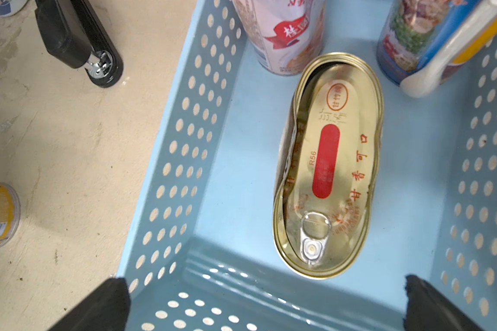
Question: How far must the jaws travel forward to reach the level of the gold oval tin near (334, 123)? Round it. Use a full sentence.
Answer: The along-axis distance from the fingertips to the gold oval tin near (334, 123) works out to 13 cm.

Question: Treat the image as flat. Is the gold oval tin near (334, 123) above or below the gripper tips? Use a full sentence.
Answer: The gold oval tin near (334, 123) appears above the gripper tips in the image.

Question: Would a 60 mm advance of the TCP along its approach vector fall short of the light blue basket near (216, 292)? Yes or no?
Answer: Yes.

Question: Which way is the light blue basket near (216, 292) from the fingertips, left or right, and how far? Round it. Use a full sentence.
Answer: The lateral offset of the light blue basket near (216, 292) from the gripper fingertips is 4 cm to the left.

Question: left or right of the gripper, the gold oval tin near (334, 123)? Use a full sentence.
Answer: The gold oval tin near (334, 123) lies to the gripper's right.

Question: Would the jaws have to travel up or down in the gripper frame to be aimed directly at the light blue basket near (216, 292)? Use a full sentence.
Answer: In the tool frame, pointing straight at the light blue basket near (216, 292) requires the gripper to move down.

